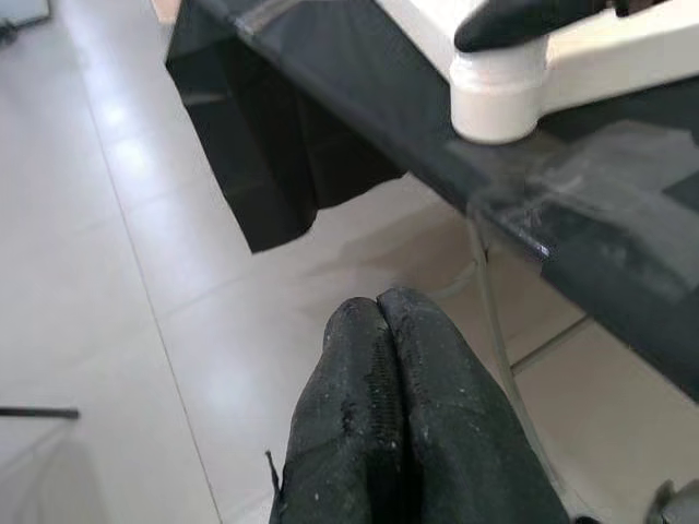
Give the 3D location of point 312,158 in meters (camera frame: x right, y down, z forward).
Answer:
(-0.082, -0.206, 0.813)

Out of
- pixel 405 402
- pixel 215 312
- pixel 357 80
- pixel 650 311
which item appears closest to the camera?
pixel 405 402

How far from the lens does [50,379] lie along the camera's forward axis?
92.8 centimetres

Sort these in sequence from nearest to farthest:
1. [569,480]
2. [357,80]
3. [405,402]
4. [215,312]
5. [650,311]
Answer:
[405,402], [650,311], [357,80], [569,480], [215,312]

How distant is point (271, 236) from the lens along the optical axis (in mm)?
839

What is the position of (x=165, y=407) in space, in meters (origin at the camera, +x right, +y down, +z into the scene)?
(-0.377, 0.271, 0.857)

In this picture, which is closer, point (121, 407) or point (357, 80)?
point (357, 80)

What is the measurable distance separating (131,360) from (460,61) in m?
0.93

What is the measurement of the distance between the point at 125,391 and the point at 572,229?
92.7 centimetres

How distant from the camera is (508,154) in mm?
246

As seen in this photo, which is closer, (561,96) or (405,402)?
(405,402)

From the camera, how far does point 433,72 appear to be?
30.1cm

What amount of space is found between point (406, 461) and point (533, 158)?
0.22 m

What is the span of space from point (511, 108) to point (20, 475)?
1.04 meters

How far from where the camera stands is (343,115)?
31.5 centimetres

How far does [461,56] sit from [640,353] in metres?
0.17

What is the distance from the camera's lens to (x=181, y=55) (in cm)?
57.8

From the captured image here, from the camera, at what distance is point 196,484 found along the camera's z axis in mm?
772

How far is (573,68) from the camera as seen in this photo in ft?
0.77

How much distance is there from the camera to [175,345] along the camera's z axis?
937mm

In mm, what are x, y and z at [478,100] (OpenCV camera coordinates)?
(65, -91, 235)

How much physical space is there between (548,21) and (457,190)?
92 millimetres

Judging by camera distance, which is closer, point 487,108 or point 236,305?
point 487,108
